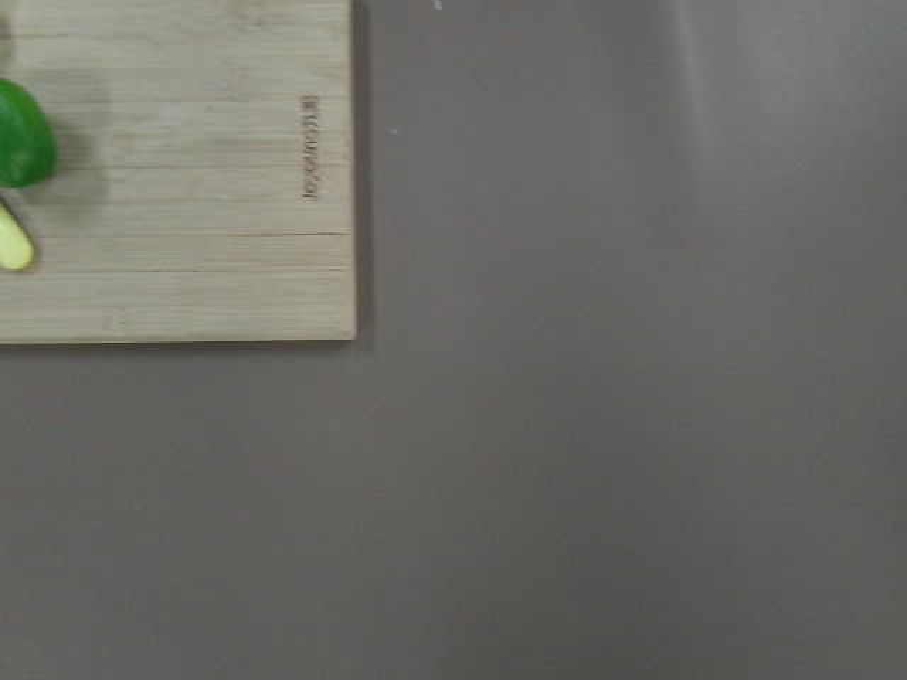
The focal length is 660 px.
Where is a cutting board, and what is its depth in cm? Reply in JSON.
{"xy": [172, 170], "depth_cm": 41.5}
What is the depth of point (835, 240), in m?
0.421
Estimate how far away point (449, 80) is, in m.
0.439
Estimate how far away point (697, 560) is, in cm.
39.2
